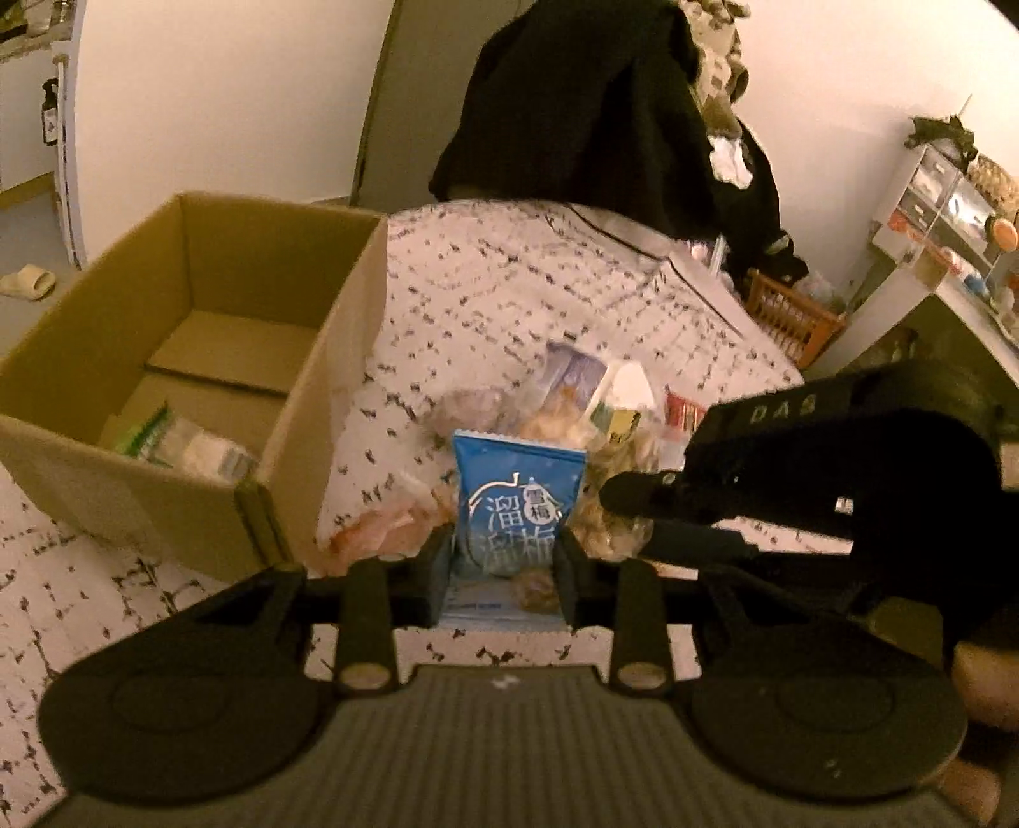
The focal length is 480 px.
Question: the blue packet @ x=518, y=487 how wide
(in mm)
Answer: 32 millimeters

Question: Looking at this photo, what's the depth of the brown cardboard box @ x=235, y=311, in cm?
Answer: 29.5 centimeters

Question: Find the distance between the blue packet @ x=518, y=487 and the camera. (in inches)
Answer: 5.5 inches

